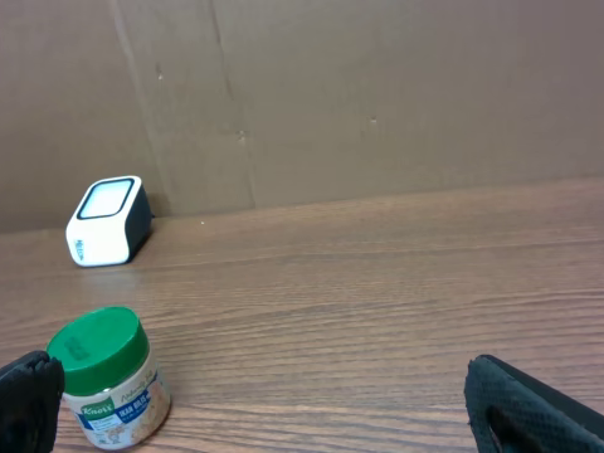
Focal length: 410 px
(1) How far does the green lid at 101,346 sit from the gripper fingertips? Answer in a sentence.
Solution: The straight-line distance between the gripper tips and the green lid at 101,346 is 0.223 metres.
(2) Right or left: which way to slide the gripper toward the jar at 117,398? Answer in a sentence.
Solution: With the gripper as reference, the jar at 117,398 sits to the left.
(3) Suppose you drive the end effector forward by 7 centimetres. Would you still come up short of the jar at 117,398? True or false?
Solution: true
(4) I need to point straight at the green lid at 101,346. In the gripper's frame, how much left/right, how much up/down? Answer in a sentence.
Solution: The in-plane displacement from the gripper axis to the green lid at 101,346 amounts to 0.118 metres to the left and 0.120 metres down.
